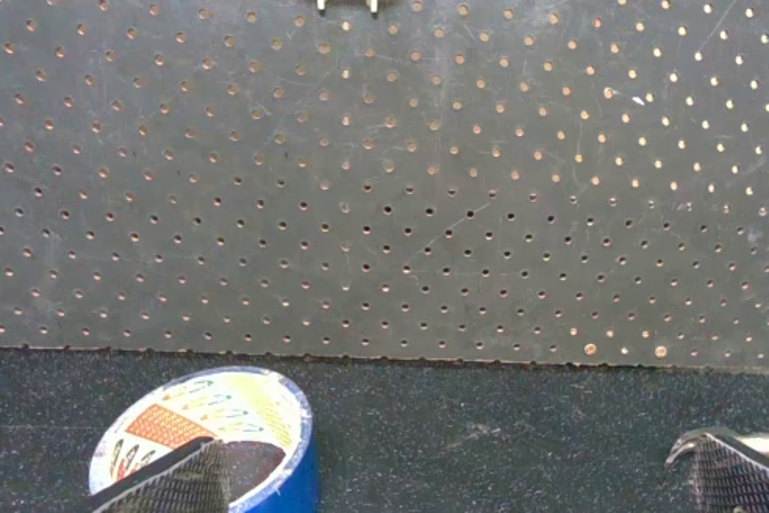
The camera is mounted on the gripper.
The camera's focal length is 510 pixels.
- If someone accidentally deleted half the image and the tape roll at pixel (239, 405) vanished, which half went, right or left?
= left
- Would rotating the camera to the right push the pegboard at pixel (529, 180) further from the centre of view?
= no
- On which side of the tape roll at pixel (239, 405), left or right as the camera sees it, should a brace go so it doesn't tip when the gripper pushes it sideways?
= left
